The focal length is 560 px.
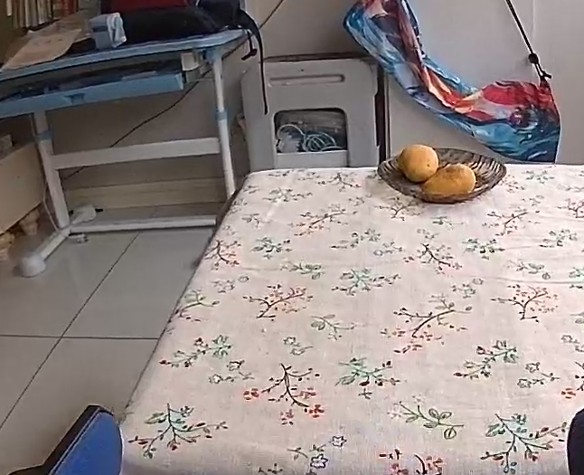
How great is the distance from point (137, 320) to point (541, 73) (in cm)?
119.6

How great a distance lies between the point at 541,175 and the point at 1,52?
1.805 metres

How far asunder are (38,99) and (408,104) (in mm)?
963

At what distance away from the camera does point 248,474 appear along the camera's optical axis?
0.284 m

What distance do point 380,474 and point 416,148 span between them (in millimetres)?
474

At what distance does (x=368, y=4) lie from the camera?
130.7cm

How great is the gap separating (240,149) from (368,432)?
4.520 feet

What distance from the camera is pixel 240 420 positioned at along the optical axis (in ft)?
1.050

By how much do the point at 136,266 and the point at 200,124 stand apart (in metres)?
0.486

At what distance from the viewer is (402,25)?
1.320m

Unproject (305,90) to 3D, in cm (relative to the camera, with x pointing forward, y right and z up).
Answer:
(145.9, 3.1, 39.4)

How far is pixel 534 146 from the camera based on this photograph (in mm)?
1380

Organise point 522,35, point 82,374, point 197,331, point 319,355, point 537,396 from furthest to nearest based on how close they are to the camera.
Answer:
1. point 522,35
2. point 82,374
3. point 197,331
4. point 319,355
5. point 537,396

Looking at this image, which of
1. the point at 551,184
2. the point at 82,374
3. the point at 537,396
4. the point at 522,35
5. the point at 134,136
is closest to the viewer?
the point at 537,396

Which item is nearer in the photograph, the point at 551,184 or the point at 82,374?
the point at 551,184

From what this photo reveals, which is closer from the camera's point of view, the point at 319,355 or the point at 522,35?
the point at 319,355

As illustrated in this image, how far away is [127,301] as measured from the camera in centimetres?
134.0

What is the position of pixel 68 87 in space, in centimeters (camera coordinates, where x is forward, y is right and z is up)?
(128.4, -56.3, 37.4)

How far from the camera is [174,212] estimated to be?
176.8cm

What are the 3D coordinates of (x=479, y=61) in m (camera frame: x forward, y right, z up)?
(1.365, 0.487, 0.470)

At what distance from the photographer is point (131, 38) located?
1219mm

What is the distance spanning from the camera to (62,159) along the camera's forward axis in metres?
1.645
